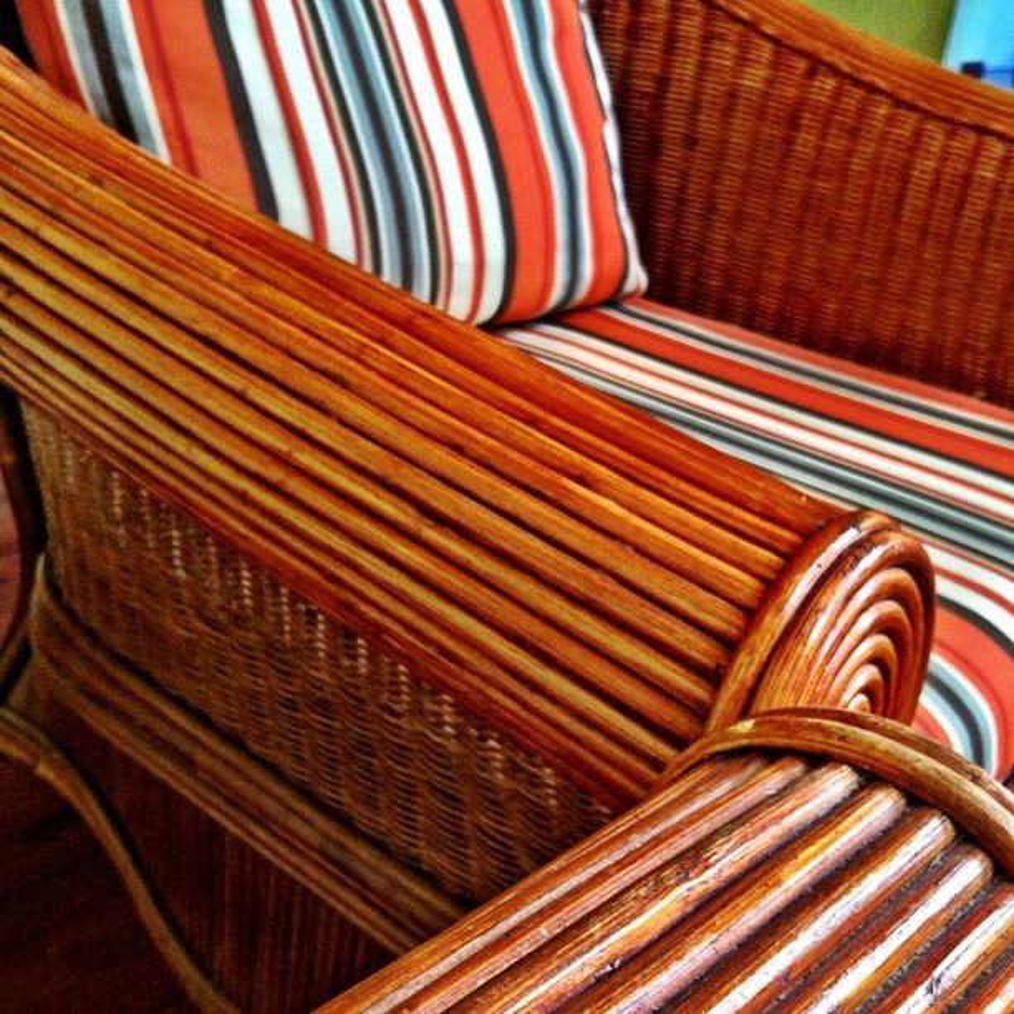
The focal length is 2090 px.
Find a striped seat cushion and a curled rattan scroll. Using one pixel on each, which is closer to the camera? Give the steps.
Striped seat cushion: pixel (842, 463), depth ≈ 150.5 cm
Curled rattan scroll: pixel (839, 627), depth ≈ 106.7 cm
Comparison: 106.7 < 150.5
Answer: curled rattan scroll
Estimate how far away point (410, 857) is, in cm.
124.7
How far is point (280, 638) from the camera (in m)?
1.242
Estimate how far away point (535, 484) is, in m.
1.094
